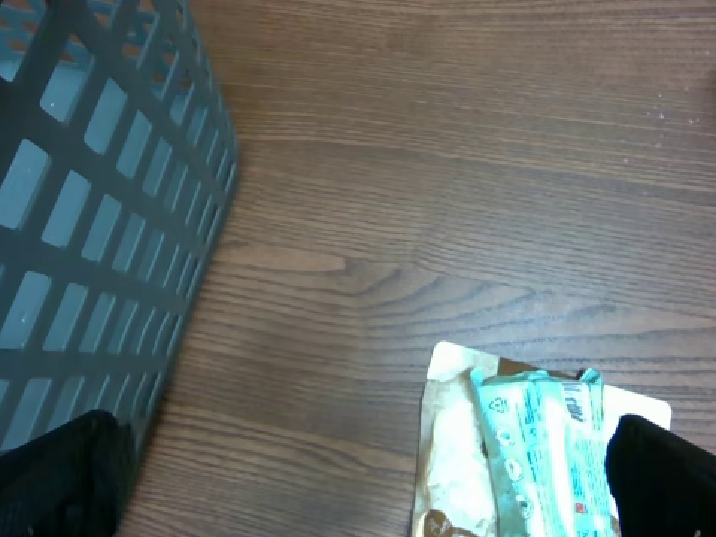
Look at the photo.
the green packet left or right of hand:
right
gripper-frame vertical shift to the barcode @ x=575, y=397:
down by 12 cm
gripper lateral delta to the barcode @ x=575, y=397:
right by 13 cm
